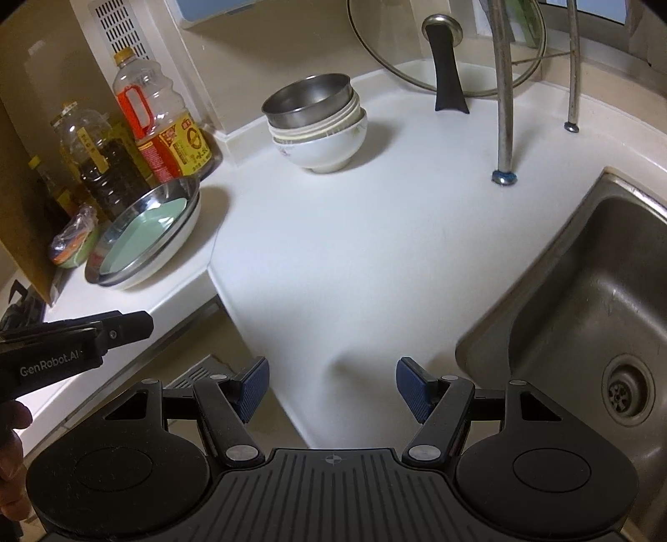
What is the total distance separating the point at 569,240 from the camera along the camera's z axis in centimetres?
25.5

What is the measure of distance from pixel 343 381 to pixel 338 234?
0.156 meters

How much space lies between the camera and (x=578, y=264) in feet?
1.097

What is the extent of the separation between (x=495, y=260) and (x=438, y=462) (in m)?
0.234

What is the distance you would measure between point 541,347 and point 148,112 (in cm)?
71.4

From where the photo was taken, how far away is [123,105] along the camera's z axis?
36.1 centimetres

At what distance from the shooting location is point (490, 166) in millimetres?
328

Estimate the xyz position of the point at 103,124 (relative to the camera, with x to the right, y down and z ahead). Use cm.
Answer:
(-43.9, -31.3, 42.0)

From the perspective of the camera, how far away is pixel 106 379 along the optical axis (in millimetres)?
324

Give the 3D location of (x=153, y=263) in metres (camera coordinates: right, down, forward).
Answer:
(-0.211, -0.028, 0.327)

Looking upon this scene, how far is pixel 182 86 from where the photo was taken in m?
0.521

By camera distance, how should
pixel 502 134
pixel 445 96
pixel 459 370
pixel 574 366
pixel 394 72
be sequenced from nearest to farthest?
1. pixel 459 370
2. pixel 502 134
3. pixel 574 366
4. pixel 445 96
5. pixel 394 72

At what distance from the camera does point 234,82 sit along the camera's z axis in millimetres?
414

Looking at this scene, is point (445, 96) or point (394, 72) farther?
point (394, 72)

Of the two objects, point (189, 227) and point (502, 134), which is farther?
point (189, 227)

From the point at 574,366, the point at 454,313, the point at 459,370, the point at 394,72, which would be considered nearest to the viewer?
the point at 459,370

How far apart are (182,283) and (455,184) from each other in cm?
33.5

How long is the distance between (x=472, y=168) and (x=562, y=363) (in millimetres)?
298

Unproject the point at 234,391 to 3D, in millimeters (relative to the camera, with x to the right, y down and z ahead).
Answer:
(-32, 35, 96)

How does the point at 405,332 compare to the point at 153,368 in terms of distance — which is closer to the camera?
the point at 405,332

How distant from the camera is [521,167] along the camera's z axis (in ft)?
1.033

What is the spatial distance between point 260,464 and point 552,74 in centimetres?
63.4

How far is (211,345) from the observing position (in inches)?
17.04
